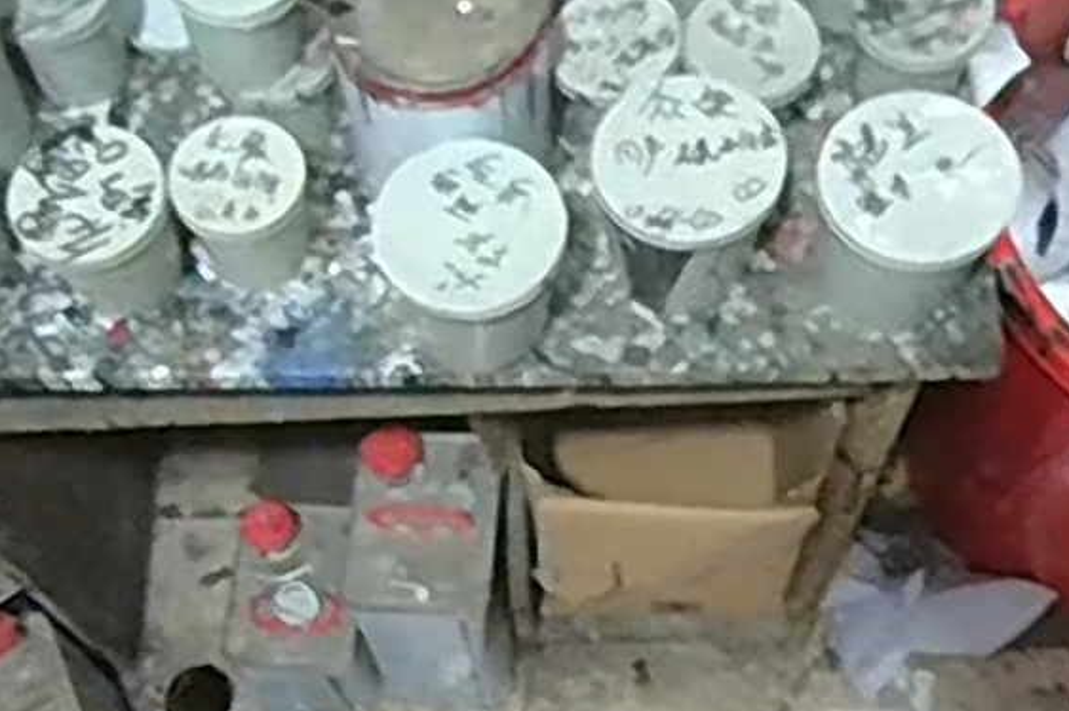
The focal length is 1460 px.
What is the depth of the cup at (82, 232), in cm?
78.1
